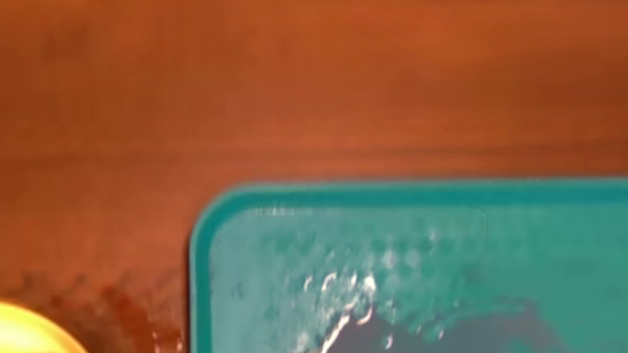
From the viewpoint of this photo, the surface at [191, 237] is 34 centimeters away.
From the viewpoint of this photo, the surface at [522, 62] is 48 centimeters away.
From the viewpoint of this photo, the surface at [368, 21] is 46 centimeters away.
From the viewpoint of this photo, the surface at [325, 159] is 40 centimeters away.
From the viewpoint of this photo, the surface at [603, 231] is 43 centimeters away.
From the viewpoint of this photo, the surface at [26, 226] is 33 centimeters away.
